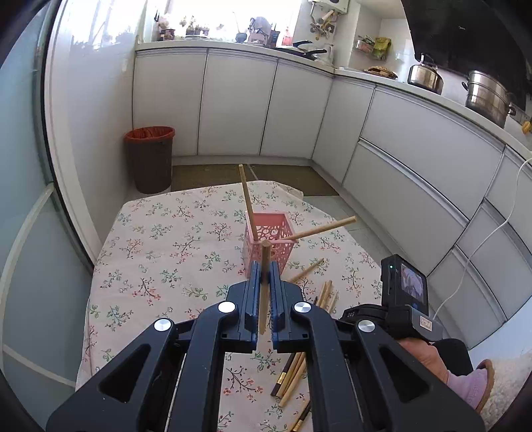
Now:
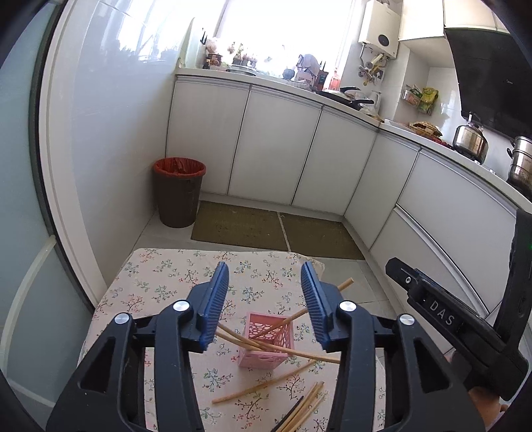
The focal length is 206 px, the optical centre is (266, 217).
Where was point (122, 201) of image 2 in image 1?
[101, 172]
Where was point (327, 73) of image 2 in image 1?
[278, 32]
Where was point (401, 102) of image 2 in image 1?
[354, 51]
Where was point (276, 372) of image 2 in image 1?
[284, 277]
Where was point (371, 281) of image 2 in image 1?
[349, 212]
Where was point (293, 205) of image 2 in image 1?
[261, 155]
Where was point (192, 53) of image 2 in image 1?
[148, 30]
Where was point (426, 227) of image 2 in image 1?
[392, 152]
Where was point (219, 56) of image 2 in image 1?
[172, 31]
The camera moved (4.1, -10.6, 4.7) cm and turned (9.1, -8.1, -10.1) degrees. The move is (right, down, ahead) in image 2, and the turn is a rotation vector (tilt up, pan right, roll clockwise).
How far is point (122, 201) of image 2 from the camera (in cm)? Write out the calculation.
Same point in image 1: (101, 172)
Lens distortion: too large to triangulate
Depth by eye: about 62.0 cm
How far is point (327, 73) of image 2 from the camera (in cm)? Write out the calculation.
Same point in image 1: (278, 32)
Lens distortion: too large to triangulate
Depth by eye: about 128.1 cm
